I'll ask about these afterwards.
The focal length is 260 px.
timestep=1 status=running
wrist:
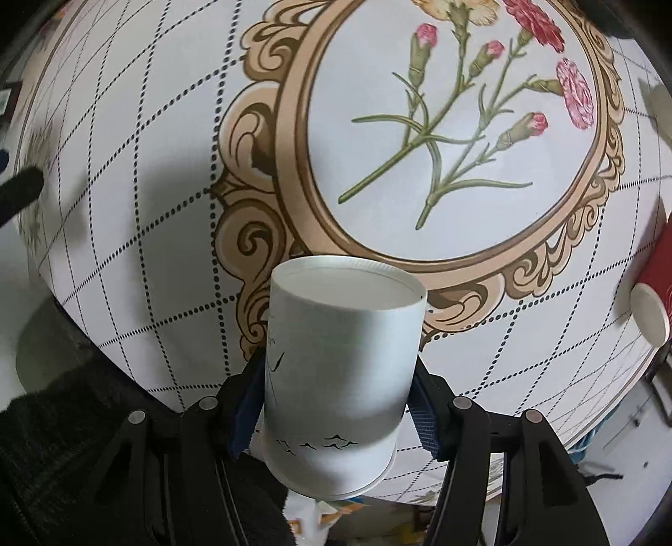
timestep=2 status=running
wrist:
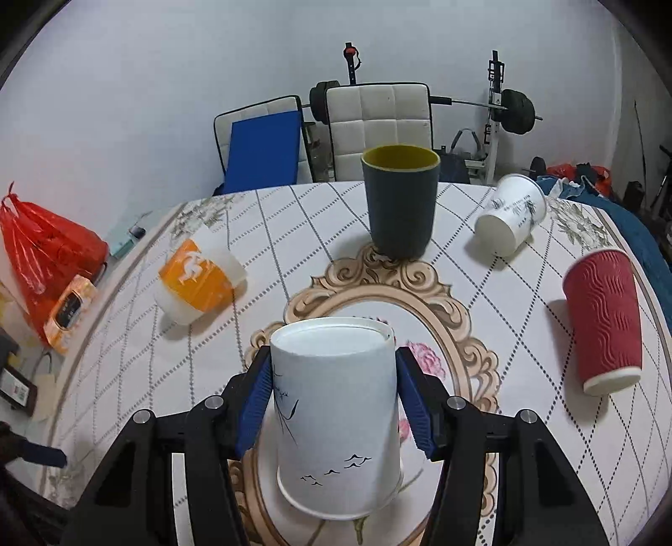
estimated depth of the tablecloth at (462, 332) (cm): 16.3
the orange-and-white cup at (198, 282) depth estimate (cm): 18.9
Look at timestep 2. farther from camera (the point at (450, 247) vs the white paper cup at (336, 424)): point at (450, 247)
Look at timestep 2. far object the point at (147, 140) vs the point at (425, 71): point at (425, 71)
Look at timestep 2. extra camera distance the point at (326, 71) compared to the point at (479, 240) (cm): 113.3
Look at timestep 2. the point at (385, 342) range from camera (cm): 9.6
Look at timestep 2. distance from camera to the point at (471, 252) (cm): 21.3
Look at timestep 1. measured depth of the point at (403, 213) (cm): 8.9
